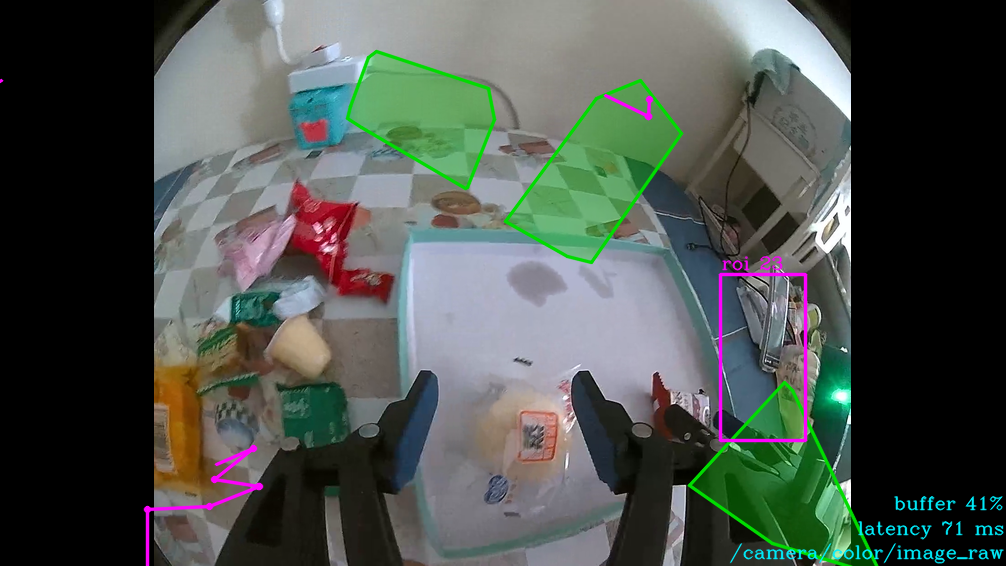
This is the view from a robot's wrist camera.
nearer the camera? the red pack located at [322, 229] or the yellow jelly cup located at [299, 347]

The yellow jelly cup.

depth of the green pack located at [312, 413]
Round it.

13 cm.

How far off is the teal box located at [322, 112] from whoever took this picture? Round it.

26 cm.

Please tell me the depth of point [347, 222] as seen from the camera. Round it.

19 cm.

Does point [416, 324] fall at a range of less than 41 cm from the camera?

Yes.

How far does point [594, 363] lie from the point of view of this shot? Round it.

22 cm.

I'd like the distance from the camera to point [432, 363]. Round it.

19 cm.

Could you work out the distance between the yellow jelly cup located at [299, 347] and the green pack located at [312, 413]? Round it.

4 cm.

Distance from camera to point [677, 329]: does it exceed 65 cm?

No.

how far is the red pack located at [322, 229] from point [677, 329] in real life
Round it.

36 cm.

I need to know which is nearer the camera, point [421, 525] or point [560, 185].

Point [421, 525].

